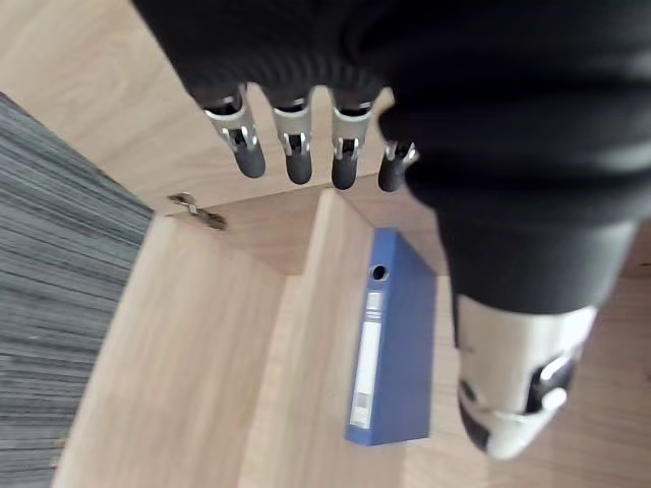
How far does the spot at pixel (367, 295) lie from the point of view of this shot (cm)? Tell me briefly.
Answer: The spot at pixel (367, 295) appears at a camera distance of 42.3cm.
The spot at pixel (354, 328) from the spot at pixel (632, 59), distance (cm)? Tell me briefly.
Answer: The Euclidean distance from the spot at pixel (354, 328) to the spot at pixel (632, 59) measures 38.7cm.
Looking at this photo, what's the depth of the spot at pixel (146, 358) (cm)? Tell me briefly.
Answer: The spot at pixel (146, 358) appears at a camera distance of 54.7cm.
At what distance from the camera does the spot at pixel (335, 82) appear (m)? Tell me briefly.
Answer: Looking through the camera, the spot at pixel (335, 82) is about 0.070m away.
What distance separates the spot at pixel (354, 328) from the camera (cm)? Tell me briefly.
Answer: The spot at pixel (354, 328) is at a depth of 40.6cm.
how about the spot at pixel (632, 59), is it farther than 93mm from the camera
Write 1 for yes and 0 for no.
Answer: 0
